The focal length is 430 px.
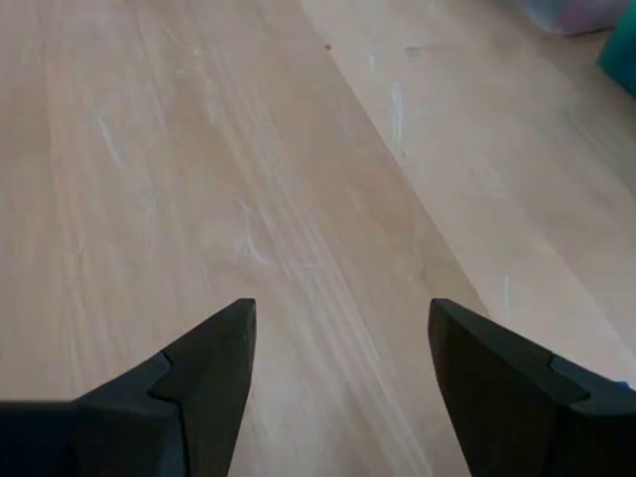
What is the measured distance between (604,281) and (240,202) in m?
0.152

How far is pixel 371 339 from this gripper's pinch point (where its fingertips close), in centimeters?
4.2

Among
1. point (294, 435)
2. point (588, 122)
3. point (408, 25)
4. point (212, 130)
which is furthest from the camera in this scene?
point (408, 25)

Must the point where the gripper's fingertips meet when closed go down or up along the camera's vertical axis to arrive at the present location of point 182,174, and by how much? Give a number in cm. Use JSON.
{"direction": "up", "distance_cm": 4.5}

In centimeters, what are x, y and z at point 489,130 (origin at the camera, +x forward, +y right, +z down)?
(22.2, 8.7, -5.5)

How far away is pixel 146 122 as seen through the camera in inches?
7.24

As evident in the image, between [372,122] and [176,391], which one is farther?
[372,122]

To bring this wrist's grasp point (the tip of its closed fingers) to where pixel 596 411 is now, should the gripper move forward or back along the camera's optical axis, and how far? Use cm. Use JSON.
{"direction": "back", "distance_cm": 5.2}

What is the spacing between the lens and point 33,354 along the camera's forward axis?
0.125 meters

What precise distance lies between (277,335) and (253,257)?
0.031 metres

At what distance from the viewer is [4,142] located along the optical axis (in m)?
0.165

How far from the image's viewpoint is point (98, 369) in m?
0.126

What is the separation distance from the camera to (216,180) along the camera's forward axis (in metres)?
0.173

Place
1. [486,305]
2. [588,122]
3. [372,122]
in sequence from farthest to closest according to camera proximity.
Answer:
[588,122] → [372,122] → [486,305]

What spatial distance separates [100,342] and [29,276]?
1.36 inches

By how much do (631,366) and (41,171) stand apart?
23.2 cm

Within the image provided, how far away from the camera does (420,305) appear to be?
0.518 ft

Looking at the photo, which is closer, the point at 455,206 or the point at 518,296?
the point at 518,296

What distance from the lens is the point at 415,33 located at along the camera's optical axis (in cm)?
26.0

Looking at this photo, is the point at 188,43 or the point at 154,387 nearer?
the point at 154,387

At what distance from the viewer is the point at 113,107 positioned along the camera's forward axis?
0.185m

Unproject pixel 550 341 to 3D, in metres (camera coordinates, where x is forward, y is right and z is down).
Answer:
(0.159, 0.085, 0.038)

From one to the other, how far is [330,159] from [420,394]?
0.103 m

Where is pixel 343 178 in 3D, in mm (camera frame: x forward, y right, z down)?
(186, 11, -26)

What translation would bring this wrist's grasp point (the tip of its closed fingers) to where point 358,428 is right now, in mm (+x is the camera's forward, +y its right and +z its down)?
(21, 6, 39)

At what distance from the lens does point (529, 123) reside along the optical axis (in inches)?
9.07

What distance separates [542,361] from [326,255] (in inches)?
3.83
